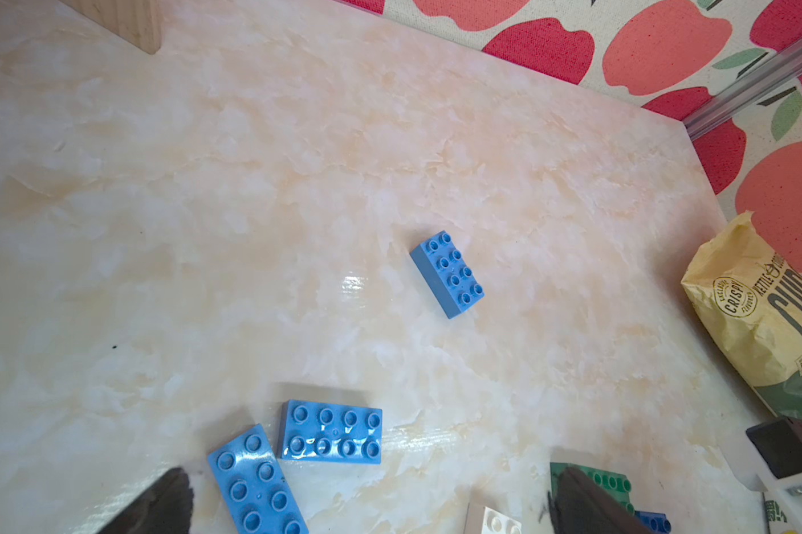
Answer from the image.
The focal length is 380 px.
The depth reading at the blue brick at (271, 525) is 21.0 cm.
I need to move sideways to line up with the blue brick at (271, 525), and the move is 5.8 cm left.
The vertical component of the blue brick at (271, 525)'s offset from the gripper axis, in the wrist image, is 12.5 cm down.
